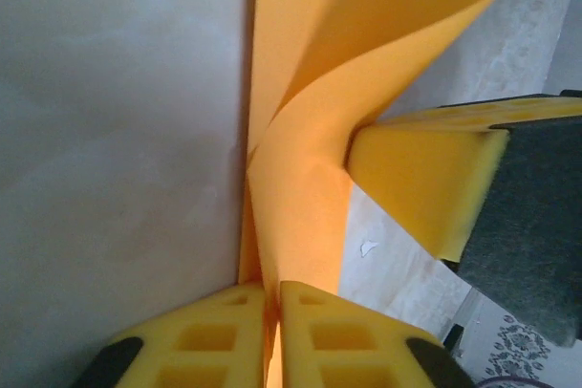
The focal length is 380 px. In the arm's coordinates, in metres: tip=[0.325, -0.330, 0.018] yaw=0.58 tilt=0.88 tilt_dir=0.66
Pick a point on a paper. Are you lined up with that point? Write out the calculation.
Paper: at (353, 35)
Where the gripper would land if lowered straight down: (257, 289)
Offset right in the image ≈ 0.026 m
Offset up in the image ≈ 0.060 m
Image right, in the arm's axes = (cos(yaw), sin(yaw)) = (cos(0.58), sin(0.58)) = (0.836, 0.548)
Image up, in the arm's axes = (-sin(yaw), cos(yaw)) = (-0.548, 0.836)
Move = offset right * image right + offset up * image up = 0.026 * (0.836, 0.548) + 0.060 * (-0.548, 0.836) = (-0.011, 0.064) m
Goal = tip + move = (0.325, -0.330) + (-0.011, 0.064) = (0.314, -0.266) m
Length of the move = sqrt((-0.011)^2 + 0.064^2) = 0.065 m
Lined up (within 0.02 m)? 0.065 >= 0.02, so no
